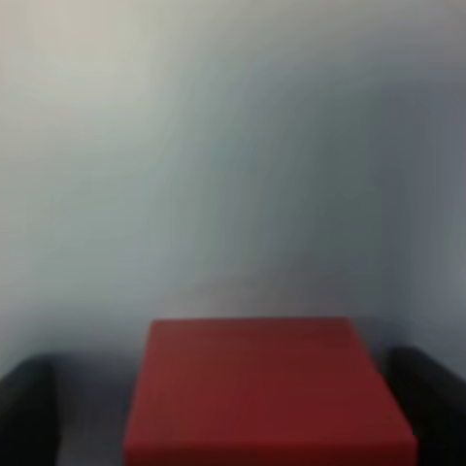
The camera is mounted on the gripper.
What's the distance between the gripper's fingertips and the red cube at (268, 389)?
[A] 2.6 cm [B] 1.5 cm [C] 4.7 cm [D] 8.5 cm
[A]
